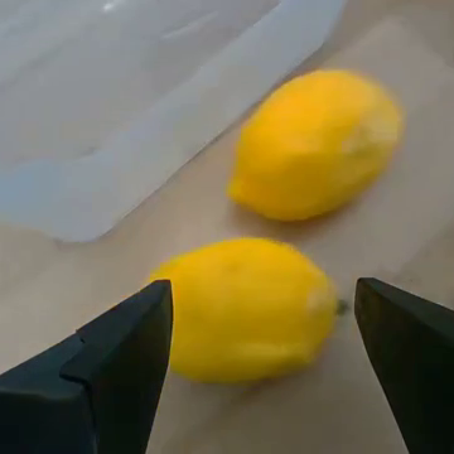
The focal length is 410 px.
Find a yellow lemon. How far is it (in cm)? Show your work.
Location: (323, 130)
Edge pixels: (250, 209), (376, 83)
Size in the image = sqrt((376 - 250)**2 + (209 - 83)**2) = 178 px
Physical size ~ 6.5 cm
Depth = focal length * physical size / size in the image = 410 * 6.5 / 178 = 15.0 cm
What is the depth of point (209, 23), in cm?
20.5
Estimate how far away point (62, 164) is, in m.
0.183
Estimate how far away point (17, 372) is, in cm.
6.1
